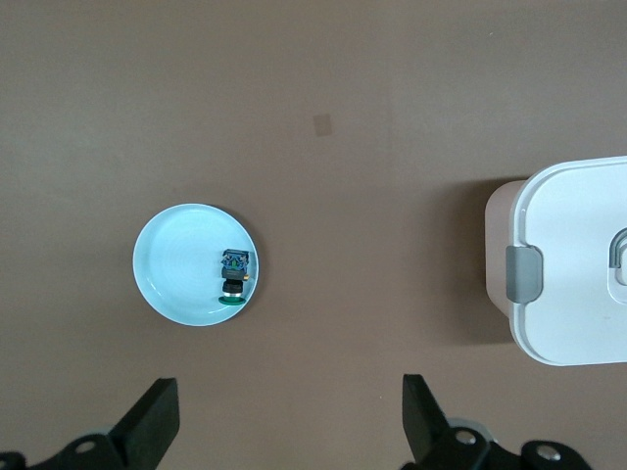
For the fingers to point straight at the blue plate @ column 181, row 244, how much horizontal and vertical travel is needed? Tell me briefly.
Shift 19.2 centimeters to the left and 1.9 centimeters up.
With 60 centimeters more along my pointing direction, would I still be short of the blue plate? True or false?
false
